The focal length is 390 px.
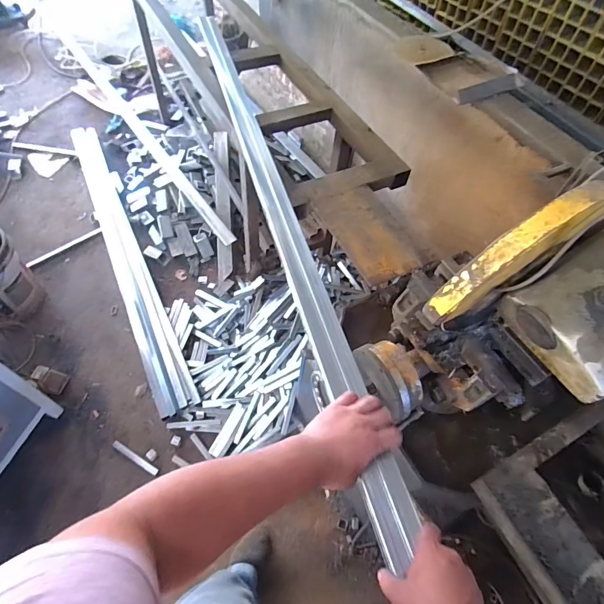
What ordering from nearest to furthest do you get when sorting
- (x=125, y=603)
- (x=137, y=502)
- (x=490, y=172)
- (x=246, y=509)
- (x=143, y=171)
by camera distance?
(x=125, y=603) < (x=137, y=502) < (x=246, y=509) < (x=490, y=172) < (x=143, y=171)

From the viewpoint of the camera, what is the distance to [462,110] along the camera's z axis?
148.3 centimetres

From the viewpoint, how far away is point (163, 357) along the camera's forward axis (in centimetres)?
149.9

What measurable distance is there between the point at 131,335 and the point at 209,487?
4.298 ft

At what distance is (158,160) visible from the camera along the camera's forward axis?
198.8cm

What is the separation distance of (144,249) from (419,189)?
4.191 ft

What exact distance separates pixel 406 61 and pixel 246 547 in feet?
5.925

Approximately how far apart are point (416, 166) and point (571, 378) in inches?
54.40

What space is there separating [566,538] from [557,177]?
3.165 feet

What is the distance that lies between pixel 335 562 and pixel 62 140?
8.142 ft

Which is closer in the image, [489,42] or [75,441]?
[75,441]

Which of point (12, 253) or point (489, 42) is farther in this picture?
point (489, 42)

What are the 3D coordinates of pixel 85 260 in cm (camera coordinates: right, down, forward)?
(-98.7, -18.9, 178.9)

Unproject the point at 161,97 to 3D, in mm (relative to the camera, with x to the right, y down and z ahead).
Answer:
(-737, -1078, 2065)

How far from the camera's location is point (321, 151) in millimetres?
2198

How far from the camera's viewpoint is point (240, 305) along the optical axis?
165.1 centimetres

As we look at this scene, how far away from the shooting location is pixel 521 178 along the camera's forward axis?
57.66 inches

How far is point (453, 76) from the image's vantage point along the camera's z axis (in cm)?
138.3

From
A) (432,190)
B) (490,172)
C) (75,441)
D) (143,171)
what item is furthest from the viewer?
(143,171)

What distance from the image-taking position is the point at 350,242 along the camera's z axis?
0.936 m

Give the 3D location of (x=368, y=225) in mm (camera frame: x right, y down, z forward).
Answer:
(164, -190, 972)

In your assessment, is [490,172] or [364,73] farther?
[364,73]

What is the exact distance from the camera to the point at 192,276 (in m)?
1.787
